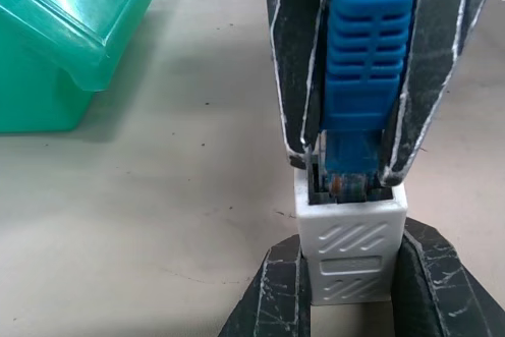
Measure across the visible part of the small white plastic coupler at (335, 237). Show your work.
Physical size ≈ 2.0 cm
Edges: (299, 237), (401, 237)
Size in pixels = 401 - 299 = 102 px
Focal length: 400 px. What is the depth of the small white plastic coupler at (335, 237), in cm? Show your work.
Depth = focal length * physical size / size in pixels = 400 * 2.0 / 102 = 7.8 cm
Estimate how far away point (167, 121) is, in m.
0.136
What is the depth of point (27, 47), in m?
0.102
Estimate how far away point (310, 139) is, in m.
0.068
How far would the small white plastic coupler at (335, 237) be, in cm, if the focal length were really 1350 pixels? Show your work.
Depth = focal length * physical size / size in pixels = 1350 * 2.0 / 102 = 26.5 cm
